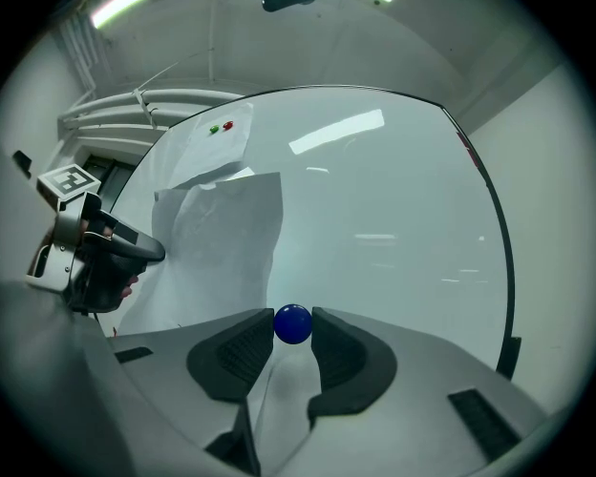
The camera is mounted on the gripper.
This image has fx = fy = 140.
Pixel (324, 300) or pixel (217, 114): which one is nearer the camera?
pixel (324, 300)
The small blue round magnet at (293, 324) or pixel (253, 126): which one is nearer the camera?
the small blue round magnet at (293, 324)
Pixel (180, 317) or pixel (420, 295): which one is nearer the camera?
pixel (420, 295)
what is distance of pixel (320, 118) to the camera
(in inches)
9.2 inches
